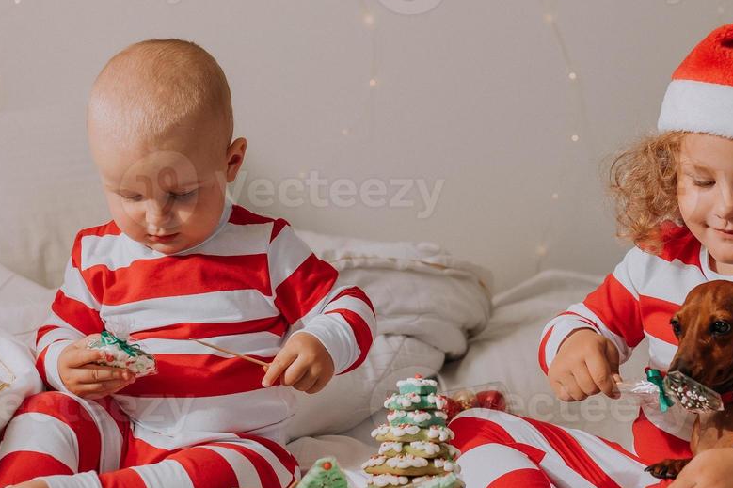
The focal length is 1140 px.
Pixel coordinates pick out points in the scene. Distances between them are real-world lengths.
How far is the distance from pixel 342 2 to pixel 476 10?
0.28 m

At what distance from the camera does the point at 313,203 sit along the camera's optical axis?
95.8 inches

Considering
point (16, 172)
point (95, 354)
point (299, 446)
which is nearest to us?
point (95, 354)

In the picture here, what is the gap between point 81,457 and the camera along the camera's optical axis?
133 centimetres

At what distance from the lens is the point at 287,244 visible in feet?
4.67

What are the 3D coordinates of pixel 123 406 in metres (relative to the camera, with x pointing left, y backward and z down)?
(0.29, -1.41, 0.20)

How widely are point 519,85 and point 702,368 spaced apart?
4.47 feet

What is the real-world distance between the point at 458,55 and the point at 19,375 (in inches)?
51.5

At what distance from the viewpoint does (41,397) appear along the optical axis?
1335 mm

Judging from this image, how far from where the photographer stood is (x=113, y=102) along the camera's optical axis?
1294mm

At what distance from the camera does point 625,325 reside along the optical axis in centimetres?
132

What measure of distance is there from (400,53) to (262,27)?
0.29 meters

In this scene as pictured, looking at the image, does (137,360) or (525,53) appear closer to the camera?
(137,360)

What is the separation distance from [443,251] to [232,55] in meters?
0.64

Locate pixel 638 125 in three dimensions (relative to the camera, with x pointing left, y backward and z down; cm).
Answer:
(-59, -241, -26)

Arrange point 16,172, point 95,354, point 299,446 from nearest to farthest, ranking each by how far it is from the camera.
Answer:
point 95,354 → point 299,446 → point 16,172

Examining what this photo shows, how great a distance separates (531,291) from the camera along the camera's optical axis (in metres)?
2.24

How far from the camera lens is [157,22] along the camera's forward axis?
2348 millimetres

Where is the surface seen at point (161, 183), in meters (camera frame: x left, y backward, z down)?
(0.23, -1.30, -0.07)

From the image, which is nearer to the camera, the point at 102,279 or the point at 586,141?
the point at 102,279

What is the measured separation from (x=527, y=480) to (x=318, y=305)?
1.08 feet

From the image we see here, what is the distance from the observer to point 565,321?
131cm
